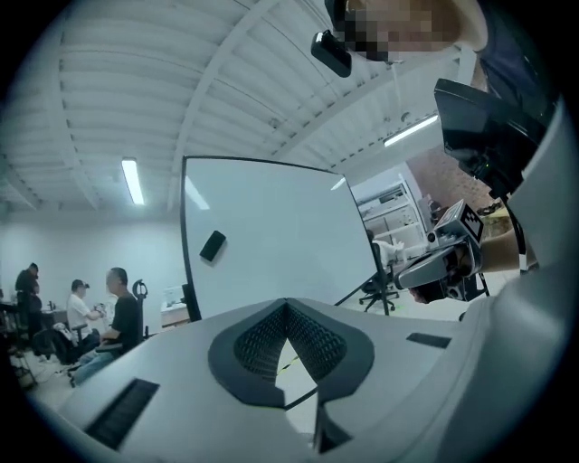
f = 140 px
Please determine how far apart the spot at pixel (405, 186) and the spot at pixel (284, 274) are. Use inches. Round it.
112 in

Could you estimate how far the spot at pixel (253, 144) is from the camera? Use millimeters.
1960 mm

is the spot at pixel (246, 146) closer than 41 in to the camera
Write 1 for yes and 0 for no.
0

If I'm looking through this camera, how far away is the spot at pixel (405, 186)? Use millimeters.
2022 mm

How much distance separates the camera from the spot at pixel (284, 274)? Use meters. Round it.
0.60 m

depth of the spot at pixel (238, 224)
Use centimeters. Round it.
57 cm

